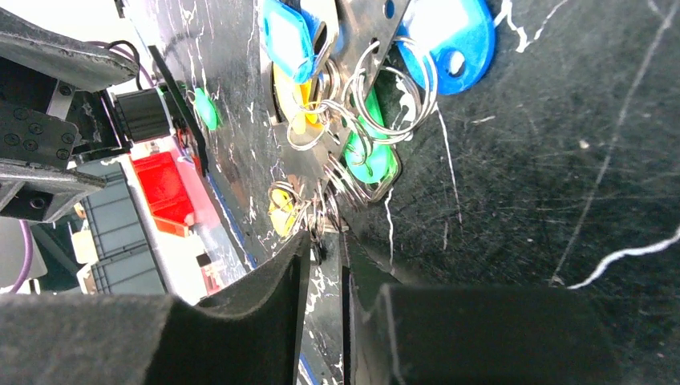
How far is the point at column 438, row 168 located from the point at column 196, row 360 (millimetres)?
about 75 mm

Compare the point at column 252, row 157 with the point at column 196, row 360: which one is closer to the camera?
the point at column 196, row 360

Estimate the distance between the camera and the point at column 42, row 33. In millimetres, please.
about 156 mm

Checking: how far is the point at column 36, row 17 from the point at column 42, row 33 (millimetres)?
about 568 mm

